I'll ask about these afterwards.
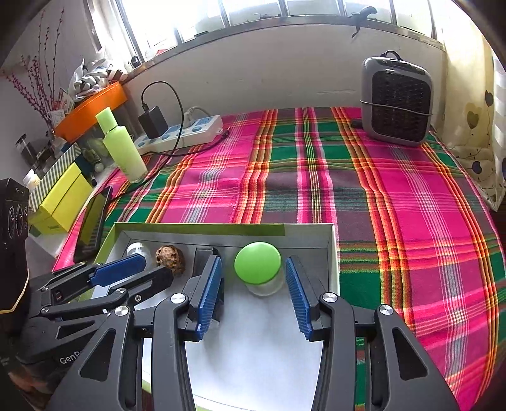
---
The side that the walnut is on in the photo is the left.
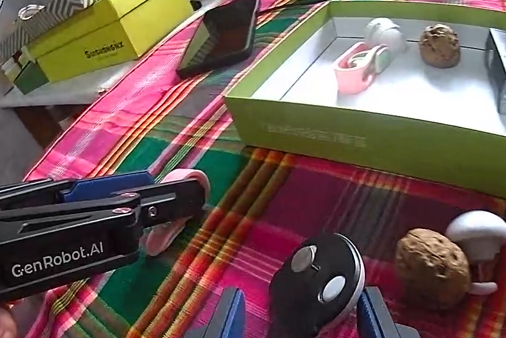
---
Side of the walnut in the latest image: right.
